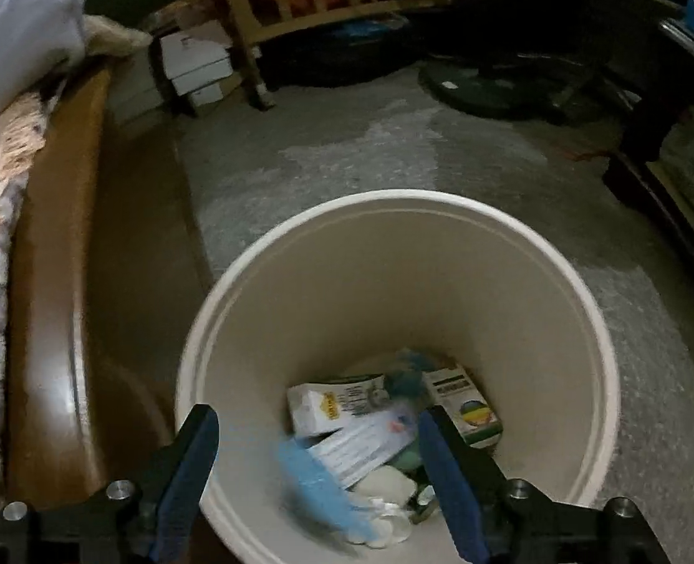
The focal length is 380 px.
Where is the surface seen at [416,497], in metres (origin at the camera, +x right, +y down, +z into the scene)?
(0.066, 0.191, 0.302)

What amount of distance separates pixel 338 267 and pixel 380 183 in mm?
530

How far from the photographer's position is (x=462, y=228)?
263 millimetres

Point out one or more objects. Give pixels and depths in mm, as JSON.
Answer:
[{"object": "white round trash bin", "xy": [527, 272], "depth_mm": 246}]

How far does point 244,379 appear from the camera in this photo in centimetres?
27.1

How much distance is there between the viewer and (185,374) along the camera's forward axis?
213 millimetres

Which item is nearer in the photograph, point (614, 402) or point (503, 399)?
point (614, 402)

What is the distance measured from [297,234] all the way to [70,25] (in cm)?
33.9

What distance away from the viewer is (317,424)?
0.33 m

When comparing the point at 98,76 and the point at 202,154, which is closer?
the point at 98,76

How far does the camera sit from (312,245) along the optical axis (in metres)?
0.27

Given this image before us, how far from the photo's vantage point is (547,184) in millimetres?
740

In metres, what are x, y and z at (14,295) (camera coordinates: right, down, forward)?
(-0.189, 0.003, 0.160)

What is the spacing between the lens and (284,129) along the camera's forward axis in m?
0.91

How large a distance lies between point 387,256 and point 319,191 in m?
0.52

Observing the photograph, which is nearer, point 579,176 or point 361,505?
point 361,505

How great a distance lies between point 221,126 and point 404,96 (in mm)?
497

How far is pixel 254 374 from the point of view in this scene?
28.5 cm
